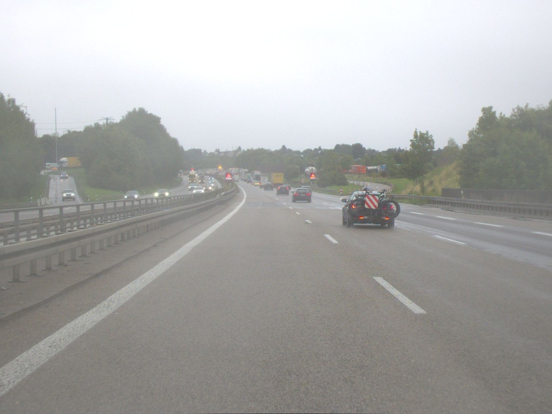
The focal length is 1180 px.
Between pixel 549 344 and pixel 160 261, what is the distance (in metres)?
14.3

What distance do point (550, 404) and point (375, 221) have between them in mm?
34940

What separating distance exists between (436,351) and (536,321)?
11.1 feet

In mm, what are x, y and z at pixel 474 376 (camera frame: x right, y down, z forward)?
(1674, 1423, 9985)

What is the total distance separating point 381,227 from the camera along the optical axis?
4377 cm

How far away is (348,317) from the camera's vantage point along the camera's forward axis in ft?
48.0

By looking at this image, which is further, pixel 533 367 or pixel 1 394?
pixel 533 367

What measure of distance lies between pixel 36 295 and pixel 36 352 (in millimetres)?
5439

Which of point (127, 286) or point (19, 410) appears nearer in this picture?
point (19, 410)

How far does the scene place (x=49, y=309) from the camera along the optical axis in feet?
49.0

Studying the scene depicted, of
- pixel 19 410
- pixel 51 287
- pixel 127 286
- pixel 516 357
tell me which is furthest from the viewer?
pixel 127 286

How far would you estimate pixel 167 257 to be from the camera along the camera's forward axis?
2717 cm

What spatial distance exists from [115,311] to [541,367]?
20.9ft

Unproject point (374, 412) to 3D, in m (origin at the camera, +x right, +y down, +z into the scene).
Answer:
(0.70, 1.43, 8.32)

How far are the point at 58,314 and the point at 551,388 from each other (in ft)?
24.0

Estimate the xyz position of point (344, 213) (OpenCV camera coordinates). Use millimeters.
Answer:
(2554, 252, 43904)

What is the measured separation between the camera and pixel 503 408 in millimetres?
8584

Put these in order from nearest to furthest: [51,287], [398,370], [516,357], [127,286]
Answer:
[398,370] → [516,357] → [51,287] → [127,286]

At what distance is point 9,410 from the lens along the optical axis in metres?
8.30

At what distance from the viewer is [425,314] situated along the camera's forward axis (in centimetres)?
1513

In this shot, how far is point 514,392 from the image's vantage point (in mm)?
9268

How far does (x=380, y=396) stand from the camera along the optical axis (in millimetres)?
9002

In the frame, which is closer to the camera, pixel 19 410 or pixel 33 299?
pixel 19 410
